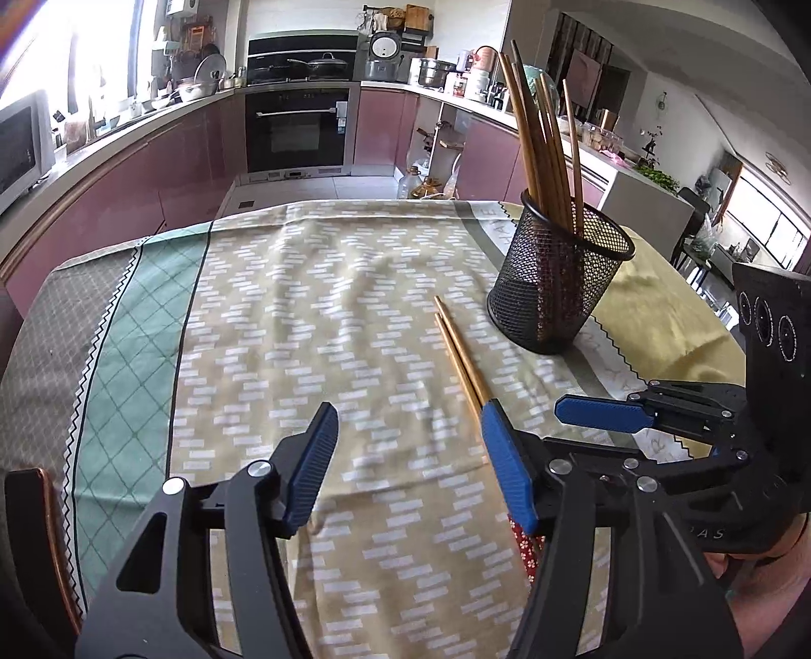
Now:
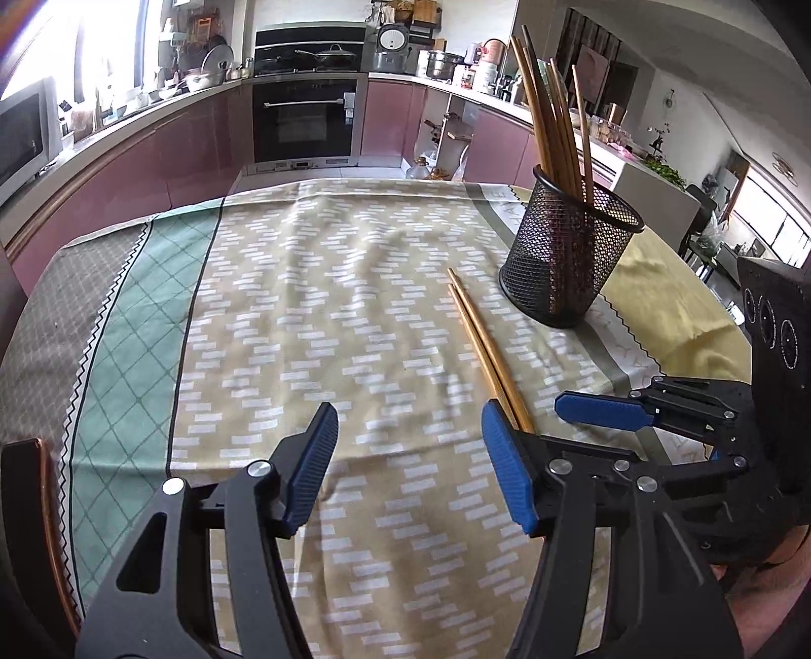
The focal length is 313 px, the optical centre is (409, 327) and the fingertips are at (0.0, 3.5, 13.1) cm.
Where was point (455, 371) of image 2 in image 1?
[440, 405]
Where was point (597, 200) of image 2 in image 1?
[587, 224]
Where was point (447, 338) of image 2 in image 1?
[433, 371]
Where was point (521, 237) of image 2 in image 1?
[509, 264]
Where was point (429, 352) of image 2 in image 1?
[414, 386]
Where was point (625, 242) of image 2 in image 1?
[614, 270]
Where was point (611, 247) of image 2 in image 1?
[599, 275]
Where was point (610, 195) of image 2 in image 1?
[600, 216]
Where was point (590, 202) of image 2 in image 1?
[579, 227]
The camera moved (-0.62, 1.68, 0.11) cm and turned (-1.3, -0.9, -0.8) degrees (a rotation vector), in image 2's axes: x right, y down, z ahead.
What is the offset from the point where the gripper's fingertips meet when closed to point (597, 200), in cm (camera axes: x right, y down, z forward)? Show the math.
In image 1: (587, 224)
Lens distortion: too large to triangulate
Depth ≈ 20.7 cm
Right of the camera ≈ 15.5 cm
Down from the camera ≈ -10.4 cm
Offset = (right, down, depth) − fingertips = (15.5, -10.4, 20.7) − (0.0, 3.5, 13.1) = (15.5, -13.9, 7.6) cm
Between the fingers? no
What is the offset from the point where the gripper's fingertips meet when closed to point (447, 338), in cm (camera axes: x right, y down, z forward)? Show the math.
In image 1: (433, 371)
Lens distortion: small
Corrected for the turn = (433, 371) rotated by (1.3, 0.9, 0.8) degrees = (437, 364)
Disparity in y = 364 − 338 = 26 px
Pixels from centre = 364 − 327 = 37 px
Depth = (focal length × move down − pixels from centre × move ahead) / disparity = (313 × 1.68 − 37 × 0.11) / 26 = (525.84 − 4.07) / 26 = 521.77 / 26 = 20.1 cm
Right of the camera = (x − centre x) × depth / focal length = (447 − 409) × 20.1 / 313 = 2.4 cm
Down from the camera = (y − centre y) × depth / focal length = (338 − 327) × 20.1 / 313 = 0.7 cm
Offset = (right, down, depth) − fingertips = (2.4, 0.7, 20.1) − (0.0, 3.5, 13.1) = (2.4, -2.8, 7.0) cm
Between the fingers? no
